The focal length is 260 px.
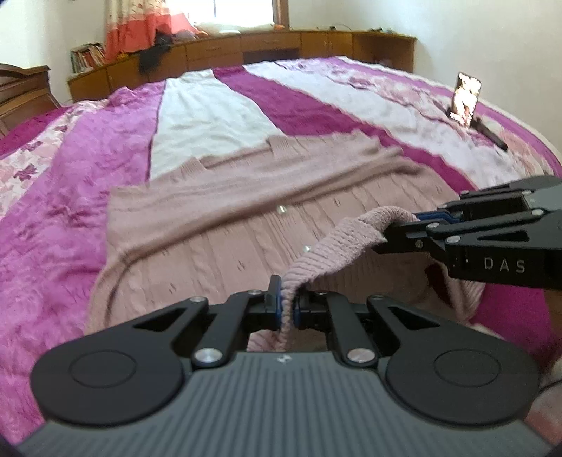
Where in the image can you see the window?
(224, 13)

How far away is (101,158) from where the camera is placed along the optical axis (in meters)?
0.499

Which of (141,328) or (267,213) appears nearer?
(141,328)

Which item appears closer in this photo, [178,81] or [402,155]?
[402,155]

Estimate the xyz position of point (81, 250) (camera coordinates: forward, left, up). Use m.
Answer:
(0.262, 0.265, -0.044)

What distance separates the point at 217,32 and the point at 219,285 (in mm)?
2658

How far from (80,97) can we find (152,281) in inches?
100.88

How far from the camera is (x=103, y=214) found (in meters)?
0.336

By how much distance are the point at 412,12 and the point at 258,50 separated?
5.091 ft

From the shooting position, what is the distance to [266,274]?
238 millimetres

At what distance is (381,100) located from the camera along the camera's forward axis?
2.239 feet

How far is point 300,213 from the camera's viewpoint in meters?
0.301

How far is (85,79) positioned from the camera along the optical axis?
161.6cm

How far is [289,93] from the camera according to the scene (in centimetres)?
77.9

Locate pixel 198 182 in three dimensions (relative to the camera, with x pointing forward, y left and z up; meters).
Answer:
(0.356, 0.122, 0.048)

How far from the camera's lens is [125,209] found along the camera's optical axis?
30.9 cm

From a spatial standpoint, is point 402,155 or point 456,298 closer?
point 456,298

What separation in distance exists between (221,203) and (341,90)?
2.197 ft
